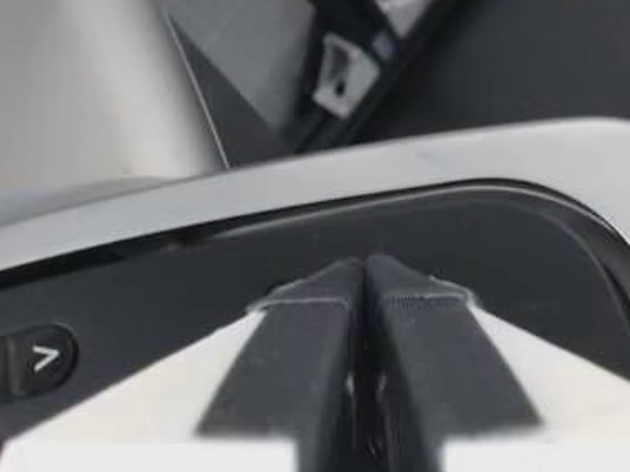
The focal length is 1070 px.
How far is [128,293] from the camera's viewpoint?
17.4 centimetres

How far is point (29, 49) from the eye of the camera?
0.716 ft

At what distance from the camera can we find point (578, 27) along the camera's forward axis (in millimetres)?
467

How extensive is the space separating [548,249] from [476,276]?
0.039ft

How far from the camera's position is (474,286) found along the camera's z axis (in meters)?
0.162

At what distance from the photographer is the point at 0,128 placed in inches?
8.25

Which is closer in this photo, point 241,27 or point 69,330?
point 69,330

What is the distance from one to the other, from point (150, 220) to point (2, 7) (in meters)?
0.071

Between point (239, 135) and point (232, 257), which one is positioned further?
point (239, 135)

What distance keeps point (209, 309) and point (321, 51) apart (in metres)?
0.312

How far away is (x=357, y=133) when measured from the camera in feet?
1.606

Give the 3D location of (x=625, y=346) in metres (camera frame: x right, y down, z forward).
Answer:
(0.046, 0.017, 0.157)

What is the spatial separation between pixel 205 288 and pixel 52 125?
0.058m

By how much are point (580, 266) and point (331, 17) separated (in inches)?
12.17

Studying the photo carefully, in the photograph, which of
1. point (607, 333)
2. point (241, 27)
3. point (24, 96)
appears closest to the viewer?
point (607, 333)

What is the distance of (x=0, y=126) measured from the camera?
0.210 m

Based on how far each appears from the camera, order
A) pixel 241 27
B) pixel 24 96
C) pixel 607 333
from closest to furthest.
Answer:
pixel 607 333 < pixel 24 96 < pixel 241 27

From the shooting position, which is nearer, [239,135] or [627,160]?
[627,160]

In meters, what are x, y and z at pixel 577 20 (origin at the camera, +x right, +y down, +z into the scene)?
(0.115, -0.095, 0.468)

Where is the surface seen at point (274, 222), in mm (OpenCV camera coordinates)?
(-6, -2, 172)

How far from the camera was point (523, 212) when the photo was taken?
0.165 meters

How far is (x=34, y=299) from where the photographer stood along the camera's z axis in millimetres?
177

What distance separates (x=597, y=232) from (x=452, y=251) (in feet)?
0.075
